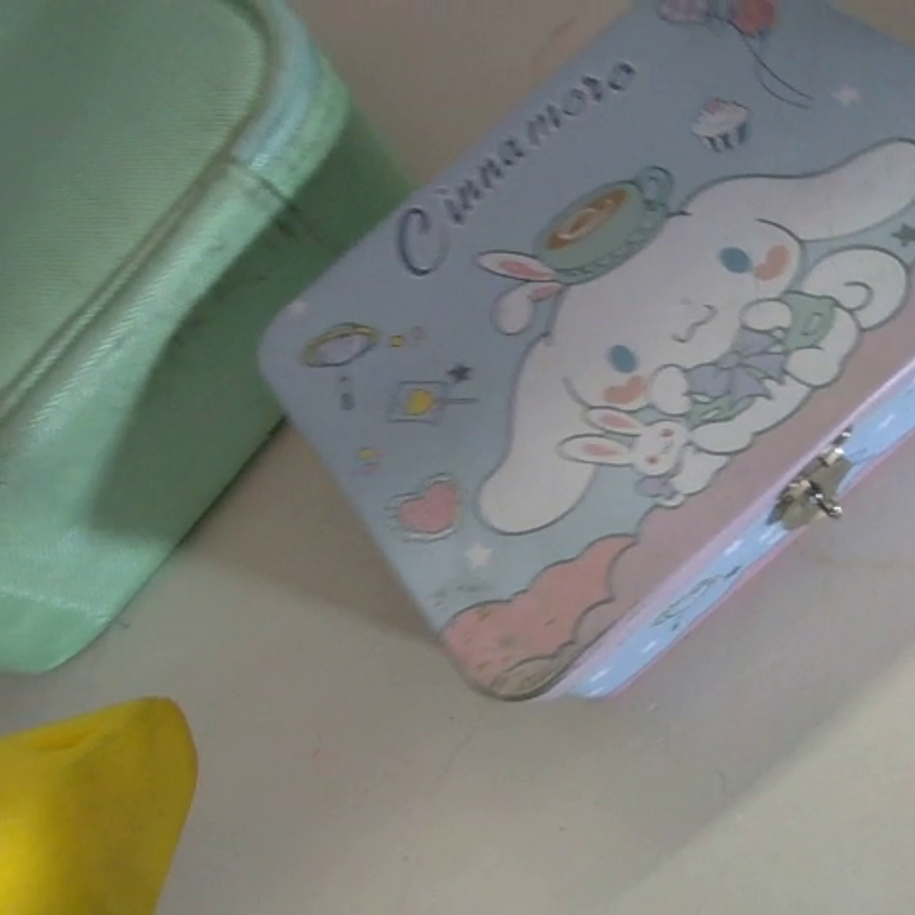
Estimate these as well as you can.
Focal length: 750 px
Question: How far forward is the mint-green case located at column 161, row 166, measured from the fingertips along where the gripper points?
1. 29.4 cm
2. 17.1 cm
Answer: 2

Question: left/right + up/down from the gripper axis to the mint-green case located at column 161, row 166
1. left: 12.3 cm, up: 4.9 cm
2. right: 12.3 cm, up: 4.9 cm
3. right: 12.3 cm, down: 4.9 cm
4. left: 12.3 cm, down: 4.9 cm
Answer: 1

